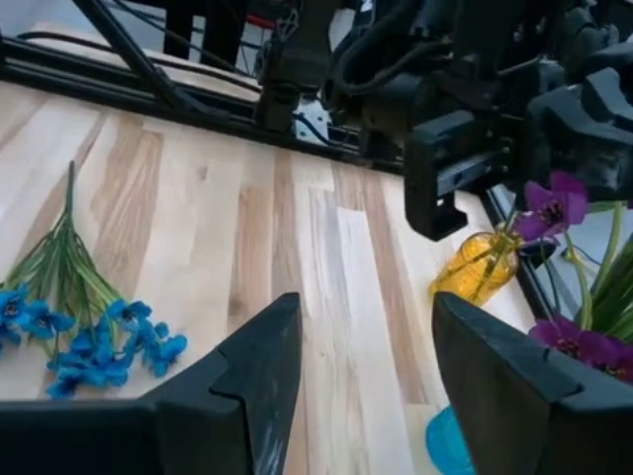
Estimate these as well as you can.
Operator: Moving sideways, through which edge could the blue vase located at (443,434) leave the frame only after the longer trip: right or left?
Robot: Left
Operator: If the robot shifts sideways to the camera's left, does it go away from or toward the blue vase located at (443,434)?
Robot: Away from
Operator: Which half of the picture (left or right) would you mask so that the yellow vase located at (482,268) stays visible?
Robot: Left
